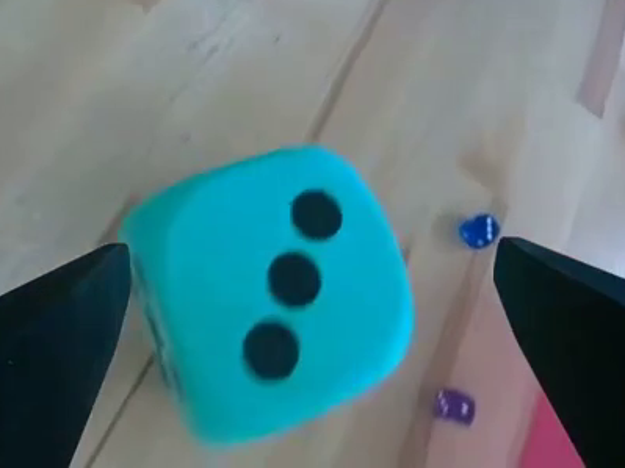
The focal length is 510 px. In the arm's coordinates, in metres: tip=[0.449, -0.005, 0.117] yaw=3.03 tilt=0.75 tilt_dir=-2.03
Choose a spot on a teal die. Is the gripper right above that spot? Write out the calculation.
Teal die: at (271, 280)
Spot straight below the gripper: (270, 296)
Error right in the picture ≈ 0.001 m
Error up in the picture ≈ 0.004 m
Picture right, in the arm's axes = (cos(yaw), sin(yaw)) = (cos(3.03), sin(3.03)) = (-0.994, 0.111)
Picture up, in the arm's axes = (-sin(yaw), cos(yaw)) = (-0.111, -0.994)
Move = error right × picture right + error up × picture up = 0.001 × (-0.994, 0.111) + 0.004 × (-0.111, -0.994) = (-0.001, -0.004) m
Target = tip + move = (0.449, -0.005) + (-0.001, -0.004) = (0.448, -0.009) m
Distance to move = √((-0.001)² + (-0.004)²) = 0.004 m
Lined up (within 0.02 m)? 0.004 < 0.02, so yes
